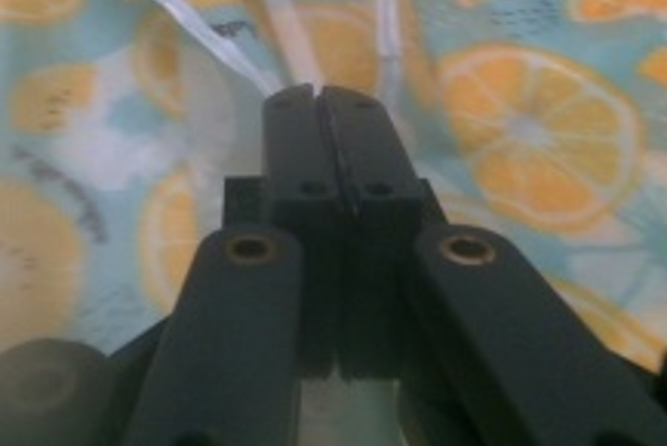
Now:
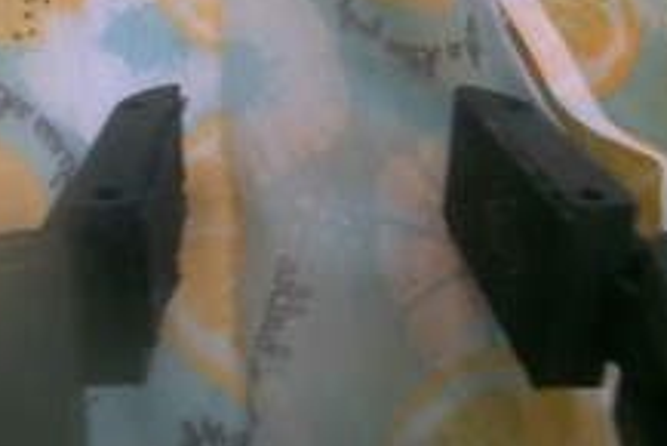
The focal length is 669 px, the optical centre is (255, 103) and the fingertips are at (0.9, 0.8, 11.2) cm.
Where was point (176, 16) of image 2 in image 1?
[155, 98]
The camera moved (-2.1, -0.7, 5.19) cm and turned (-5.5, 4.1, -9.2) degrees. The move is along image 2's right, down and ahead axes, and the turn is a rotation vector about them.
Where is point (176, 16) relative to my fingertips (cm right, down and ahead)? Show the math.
Match in image 1: (155, 98)
Lens distortion: small
Without the rotation = (155, 98) rotated by (5.5, -4.1, 9.2) degrees = (112, 13)
Parallax in x = 112 − 176 = -64 px
Pixels from centre = 112 − 255 = -143 px
Depth = (focal length × move right − pixels from centre × move ahead) / parallax = (669 × (-2.1) − (-143) × 5.19) / (-64) = (-1404.9 − (-742.17)) / (-64) = -662.73 / (-64) = 10.4 cm
Right of the camera = (x − centre x) × depth / focal length = (176 − 255) × 10.4 / 669 = -1.2 cm
Down from the camera = (y − centre y) × depth / focal length = (16 − 103) × 10.4 / 669 = -1.4 cm
From the fingertips = (right, down, depth) − fingertips = (-1.2, -1.4, 10.4) − (0.9, 0.8, 11.2) = (-2.1, -2.2, -0.8) cm
Between the fingers? no
